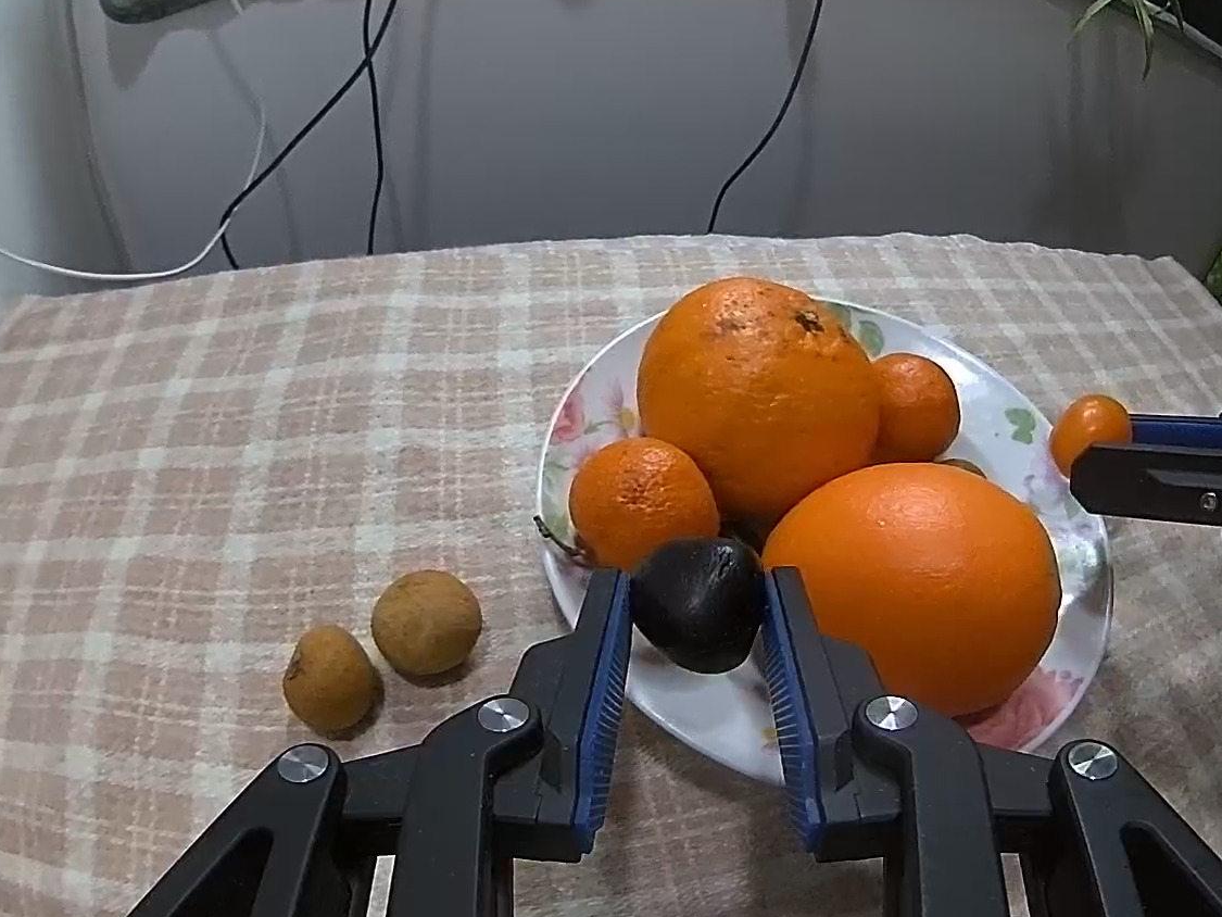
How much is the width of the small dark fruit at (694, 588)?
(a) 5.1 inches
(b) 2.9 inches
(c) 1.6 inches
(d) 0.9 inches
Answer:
d
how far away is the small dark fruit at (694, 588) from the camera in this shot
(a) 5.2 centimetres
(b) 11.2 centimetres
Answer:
b
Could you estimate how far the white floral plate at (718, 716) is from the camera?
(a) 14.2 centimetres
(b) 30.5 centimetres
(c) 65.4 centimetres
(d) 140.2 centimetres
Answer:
a
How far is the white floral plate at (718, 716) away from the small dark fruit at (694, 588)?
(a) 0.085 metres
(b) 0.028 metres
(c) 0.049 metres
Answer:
c
